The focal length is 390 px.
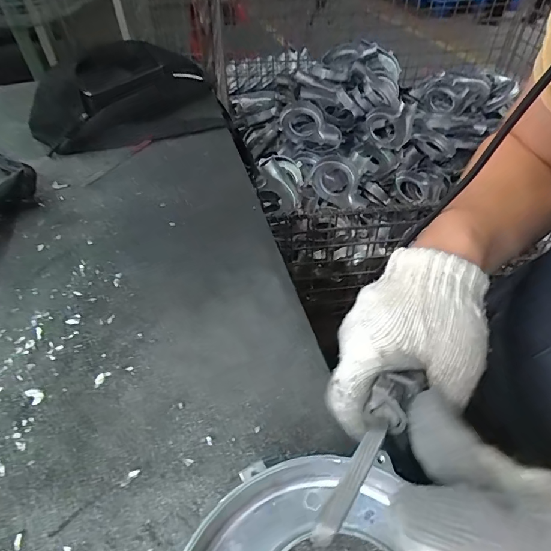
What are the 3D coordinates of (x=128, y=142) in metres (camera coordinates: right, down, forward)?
(-0.195, -0.176, 0.515)

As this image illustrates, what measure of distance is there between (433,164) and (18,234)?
1.258m

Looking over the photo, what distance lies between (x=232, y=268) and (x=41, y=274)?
17.3 centimetres

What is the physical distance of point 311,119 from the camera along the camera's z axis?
4.244 feet

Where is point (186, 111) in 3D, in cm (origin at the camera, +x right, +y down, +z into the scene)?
(-13.0, -24.0, 57.1)

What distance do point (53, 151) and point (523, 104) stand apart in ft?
1.678

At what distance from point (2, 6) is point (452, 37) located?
58.23 inches

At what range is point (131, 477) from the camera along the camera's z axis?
23.0cm

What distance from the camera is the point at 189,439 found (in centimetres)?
24.6

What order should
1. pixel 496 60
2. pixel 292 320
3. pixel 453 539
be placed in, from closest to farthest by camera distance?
pixel 453 539
pixel 292 320
pixel 496 60

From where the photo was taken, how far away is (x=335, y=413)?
0.770ft

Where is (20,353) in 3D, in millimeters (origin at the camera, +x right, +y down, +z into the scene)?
(-192, 59, 294)

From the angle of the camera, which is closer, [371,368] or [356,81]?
[371,368]

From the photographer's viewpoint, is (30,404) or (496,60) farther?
(496,60)

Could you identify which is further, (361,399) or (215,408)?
(215,408)

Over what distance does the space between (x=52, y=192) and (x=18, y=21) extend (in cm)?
89.0

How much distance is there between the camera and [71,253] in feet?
1.215

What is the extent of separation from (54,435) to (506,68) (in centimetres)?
186.5

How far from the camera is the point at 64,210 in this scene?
1.372 ft

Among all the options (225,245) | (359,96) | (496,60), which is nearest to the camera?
(225,245)

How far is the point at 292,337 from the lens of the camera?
29.9 centimetres

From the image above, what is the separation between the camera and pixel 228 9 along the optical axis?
5.580ft

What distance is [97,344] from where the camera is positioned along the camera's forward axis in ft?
0.982
